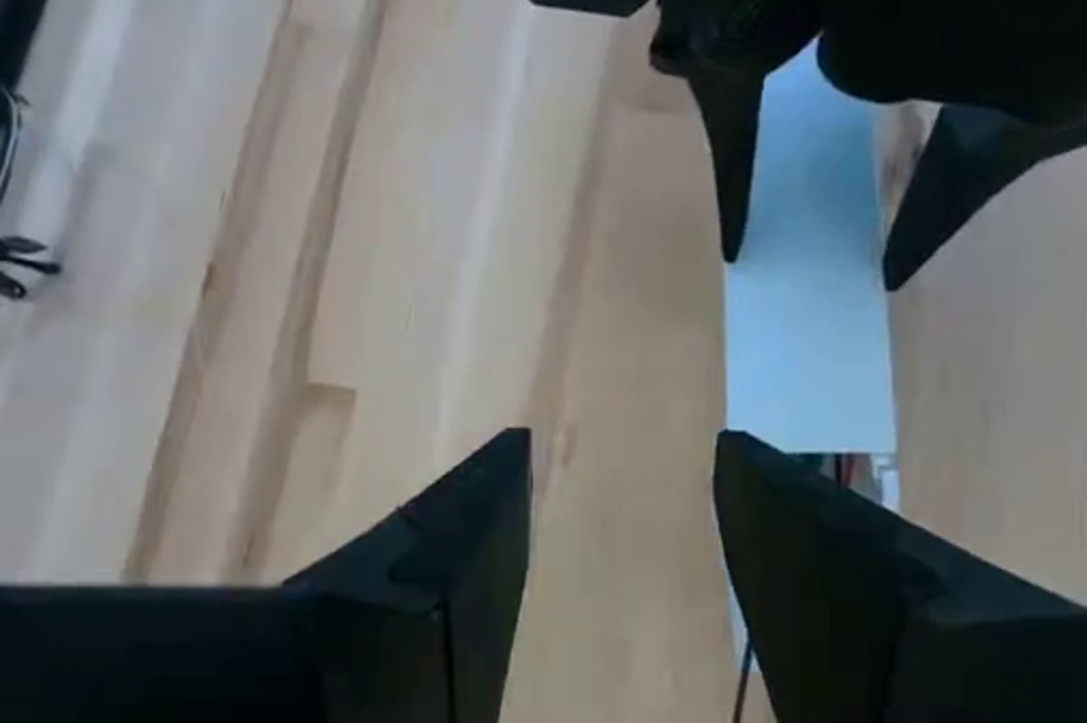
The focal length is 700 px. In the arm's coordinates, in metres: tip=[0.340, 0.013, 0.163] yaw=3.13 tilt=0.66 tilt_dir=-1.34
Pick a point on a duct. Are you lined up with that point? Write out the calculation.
Duct: pixel (801, 339)
Spot straight below the gripper: (672, 519)
Offset right in the image: about 0.047 m
Offset up in the image: about 0.057 m
Image right, in the arm's axes = (cos(yaw), sin(yaw)) = (cos(3.13), sin(3.13)) = (-1.000, 0.012)
Image up, in the arm's axes = (-sin(yaw), cos(yaw)) = (-0.012, -1.000)
Move = offset right * image right + offset up * image up = 0.047 * (-1.000, 0.012) + 0.057 * (-0.012, -1.000) = (-0.048, -0.056) m
Goal = tip + move = (0.340, 0.013) + (-0.048, -0.056) = (0.292, -0.043) m
Distance to move = sqrt((-0.048)^2 + (-0.056)^2) = 0.074 m
Lined up (within 0.02 m)? 0.074 >= 0.02, so no
